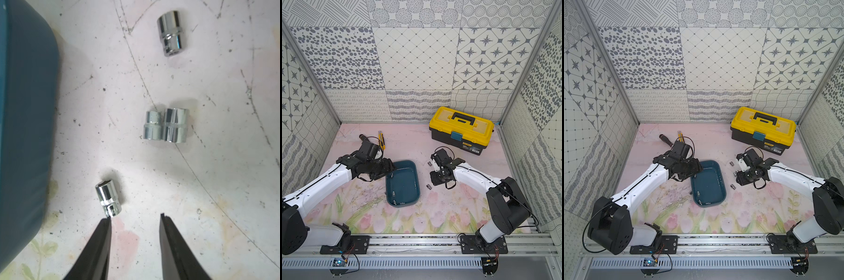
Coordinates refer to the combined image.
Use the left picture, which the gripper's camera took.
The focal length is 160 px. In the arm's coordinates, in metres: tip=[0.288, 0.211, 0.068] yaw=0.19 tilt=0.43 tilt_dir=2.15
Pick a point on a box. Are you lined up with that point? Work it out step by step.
Box: pixel (26, 121)
Spot straight below the gripper: (144, 189)
Error right in the picture: about -0.082 m
Error up in the picture: about 0.059 m
Picture right, in the arm's axes = (cos(yaw), sin(yaw)) = (cos(0.19), sin(0.19)) = (0.982, 0.189)
Picture up, in the arm's axes = (-sin(yaw), cos(yaw)) = (-0.189, 0.982)
Move = error right * picture right + error up * picture up = -0.082 * (0.982, 0.189) + 0.059 * (-0.189, 0.982) = (-0.092, 0.042) m
Target = tip + move = (0.288, 0.211) + (-0.092, 0.042) = (0.196, 0.253) m
Length of the move = sqrt((-0.092)^2 + 0.042^2) = 0.101 m
Lined up (within 0.02 m)? 0.101 >= 0.02, so no
